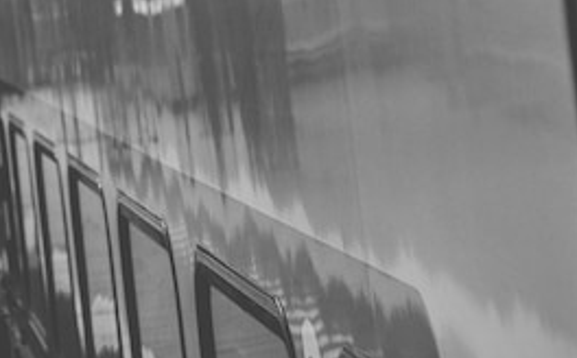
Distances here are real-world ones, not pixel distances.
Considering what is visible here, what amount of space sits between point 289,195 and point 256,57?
0.96 feet

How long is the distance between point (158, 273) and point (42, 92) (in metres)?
2.28

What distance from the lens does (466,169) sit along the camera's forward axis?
240cm

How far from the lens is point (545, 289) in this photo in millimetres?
2166

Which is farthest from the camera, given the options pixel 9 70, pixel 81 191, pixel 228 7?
pixel 9 70

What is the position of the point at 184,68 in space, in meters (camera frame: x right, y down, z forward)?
(-0.19, -0.20, 4.24)

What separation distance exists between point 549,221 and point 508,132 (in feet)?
0.50

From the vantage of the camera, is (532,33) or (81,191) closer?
(532,33)

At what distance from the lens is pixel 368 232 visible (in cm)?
287

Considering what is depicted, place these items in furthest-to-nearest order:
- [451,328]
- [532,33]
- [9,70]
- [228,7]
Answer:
[9,70], [228,7], [451,328], [532,33]

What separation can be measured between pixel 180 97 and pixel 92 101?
1.52m

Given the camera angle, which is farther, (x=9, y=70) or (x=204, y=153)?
(x=9, y=70)

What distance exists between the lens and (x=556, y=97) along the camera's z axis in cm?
209

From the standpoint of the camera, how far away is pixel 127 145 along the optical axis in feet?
16.8

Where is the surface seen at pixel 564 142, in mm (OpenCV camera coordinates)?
(242, -32, 2064)

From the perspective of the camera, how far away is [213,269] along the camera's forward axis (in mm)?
4100

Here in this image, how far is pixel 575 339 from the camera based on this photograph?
2085 millimetres

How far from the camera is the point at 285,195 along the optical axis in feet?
11.0

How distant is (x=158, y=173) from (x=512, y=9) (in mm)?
2520

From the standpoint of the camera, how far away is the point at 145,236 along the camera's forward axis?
5.16 m

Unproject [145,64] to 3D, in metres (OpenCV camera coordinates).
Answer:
(-0.29, -0.24, 4.78)

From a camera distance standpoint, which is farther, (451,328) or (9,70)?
(9,70)

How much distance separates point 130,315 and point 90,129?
59cm
